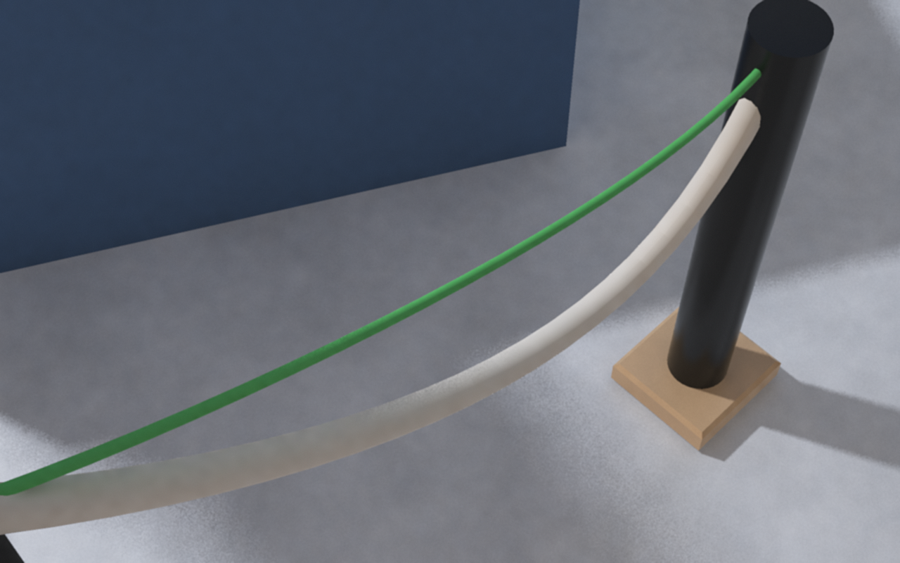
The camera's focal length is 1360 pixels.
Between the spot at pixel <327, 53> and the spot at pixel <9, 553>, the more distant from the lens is the spot at pixel <327, 53>.
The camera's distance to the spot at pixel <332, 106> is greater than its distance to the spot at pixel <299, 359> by 31.0 centimetres.
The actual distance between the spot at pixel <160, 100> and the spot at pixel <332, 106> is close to 8.4 centimetres.
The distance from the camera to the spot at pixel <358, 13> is 61.7 centimetres.
